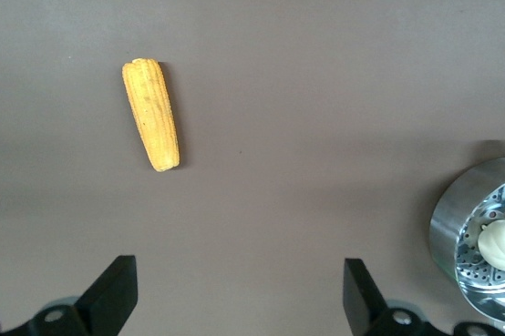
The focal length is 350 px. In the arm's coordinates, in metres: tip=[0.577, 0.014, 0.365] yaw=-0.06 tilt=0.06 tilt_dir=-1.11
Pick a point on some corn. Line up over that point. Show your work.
Corn: at (143, 79)
Going straight down, the gripper lands at: (250, 138)
Offset right in the image ≈ -0.137 m
Offset up in the image ≈ 0.089 m
Image right, in the arm's axes = (cos(yaw), sin(yaw)) = (cos(-0.06), sin(-0.06)) = (0.998, -0.060)
Image up, in the arm's axes = (-sin(yaw), cos(yaw)) = (0.060, 0.998)
Move = offset right × image right + offset up × image up = -0.137 × (0.998, -0.060) + 0.089 × (0.060, 0.998) = (-0.131, 0.097) m
Target = tip + move = (0.577, 0.014) + (-0.131, 0.097) = (0.446, 0.111) m
Length of the move = √((-0.131)² + 0.097²) = 0.163 m
Lined up before the move (within 0.02 m)? 0.163 ≥ 0.02, so no
